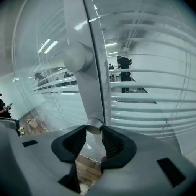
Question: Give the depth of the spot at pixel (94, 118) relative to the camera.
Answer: ~10.6 cm.

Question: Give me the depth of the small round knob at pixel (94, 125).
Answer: ~9.8 cm.

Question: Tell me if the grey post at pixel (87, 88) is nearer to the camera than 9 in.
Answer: Yep.

